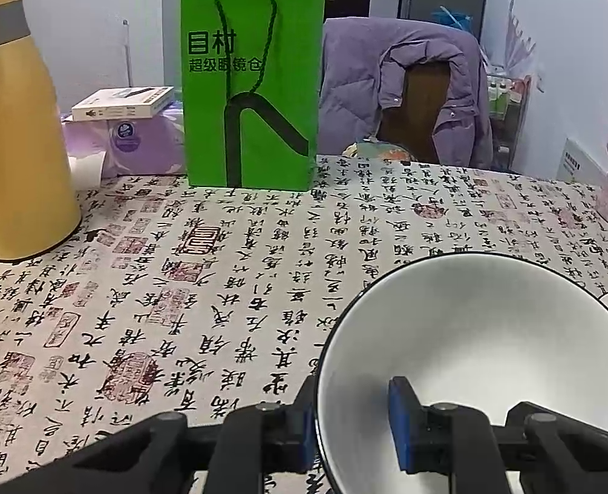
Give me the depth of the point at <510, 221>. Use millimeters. approx. 560 millimeters
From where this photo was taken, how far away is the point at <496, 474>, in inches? approx. 2.6 inches
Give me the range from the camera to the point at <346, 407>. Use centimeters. approx. 12.8 centimeters
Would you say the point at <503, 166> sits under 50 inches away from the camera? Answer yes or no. no
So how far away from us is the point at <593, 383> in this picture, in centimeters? approx. 13.4 centimeters
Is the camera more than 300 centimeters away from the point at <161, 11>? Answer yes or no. no
